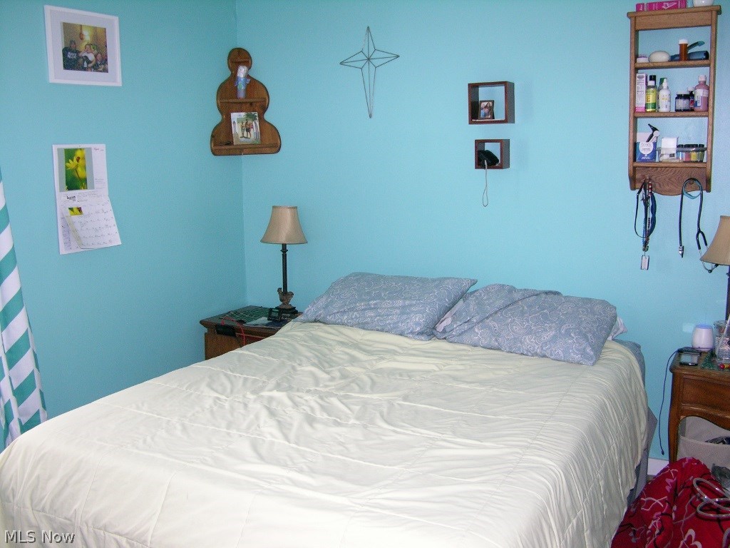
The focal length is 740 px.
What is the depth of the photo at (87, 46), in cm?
325.5
